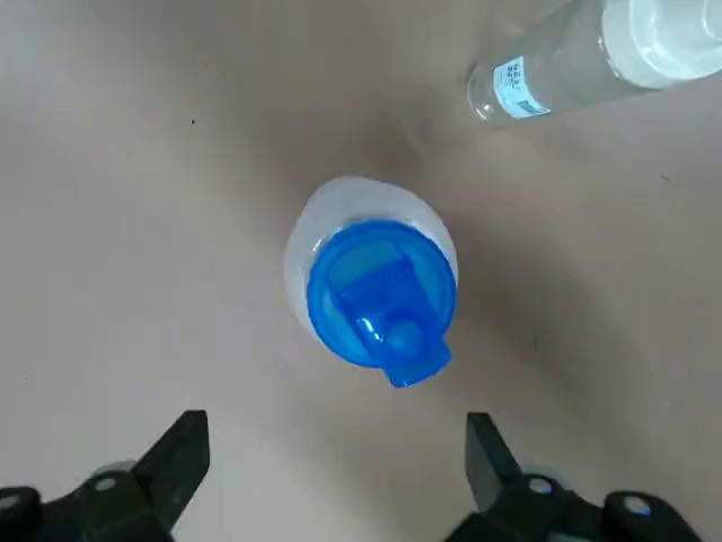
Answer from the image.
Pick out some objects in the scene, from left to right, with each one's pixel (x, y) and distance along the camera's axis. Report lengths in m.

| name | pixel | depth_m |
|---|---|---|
| white bottle with blue lid | [370, 269] | 0.173 |
| clear plastic bottle | [586, 53] | 0.214 |

